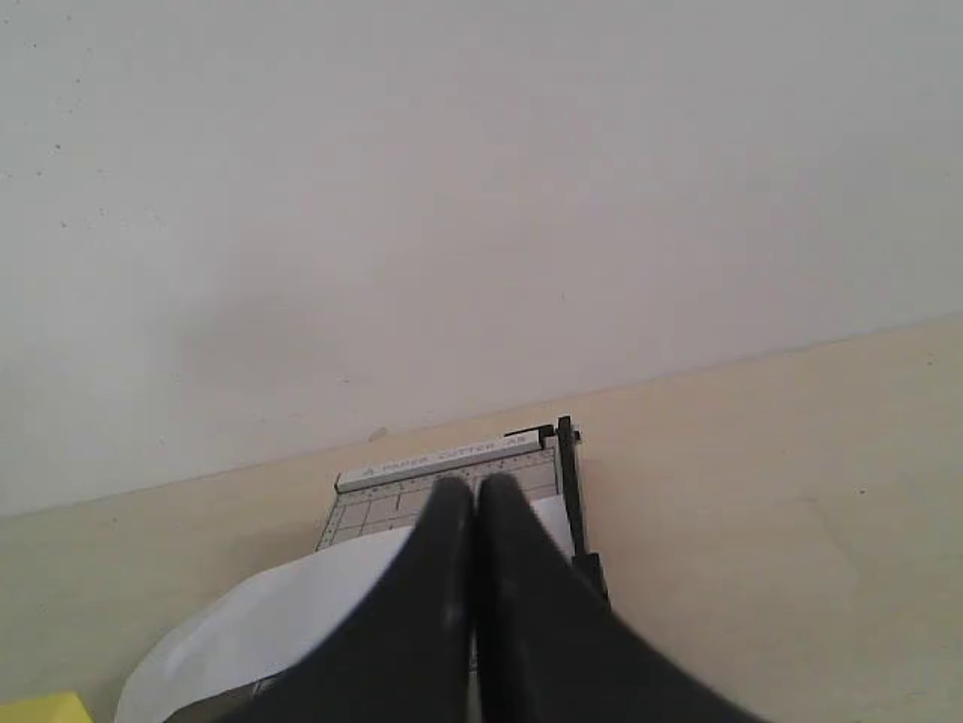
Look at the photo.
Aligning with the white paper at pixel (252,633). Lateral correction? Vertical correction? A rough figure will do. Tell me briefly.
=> 13 cm left and 25 cm down should do it.
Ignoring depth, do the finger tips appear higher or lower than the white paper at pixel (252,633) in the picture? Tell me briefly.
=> The finger tips are higher in the picture.
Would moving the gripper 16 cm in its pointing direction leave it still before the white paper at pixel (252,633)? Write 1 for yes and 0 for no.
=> 1
